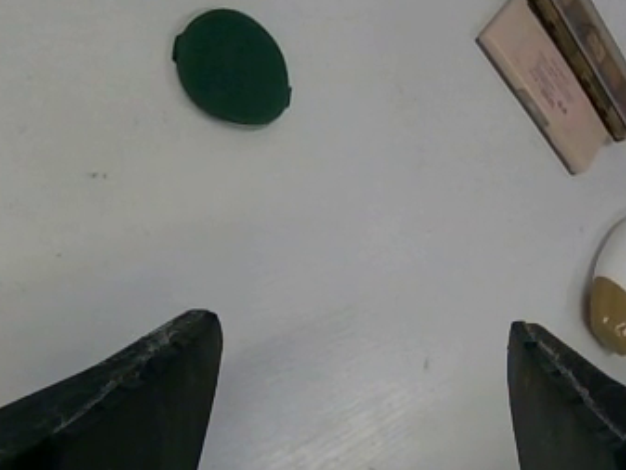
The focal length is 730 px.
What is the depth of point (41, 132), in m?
0.270
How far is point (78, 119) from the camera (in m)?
0.279
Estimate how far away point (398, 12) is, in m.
0.379
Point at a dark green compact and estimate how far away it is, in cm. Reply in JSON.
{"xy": [229, 60], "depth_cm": 31.4}
